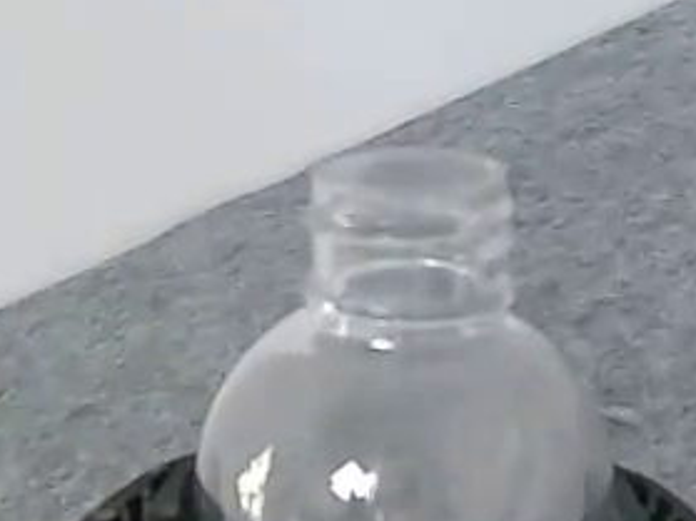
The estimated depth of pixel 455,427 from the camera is 5 in.
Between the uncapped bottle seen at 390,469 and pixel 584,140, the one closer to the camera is the uncapped bottle seen at 390,469.
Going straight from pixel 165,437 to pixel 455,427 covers 11 in.
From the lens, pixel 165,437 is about 15 in away.
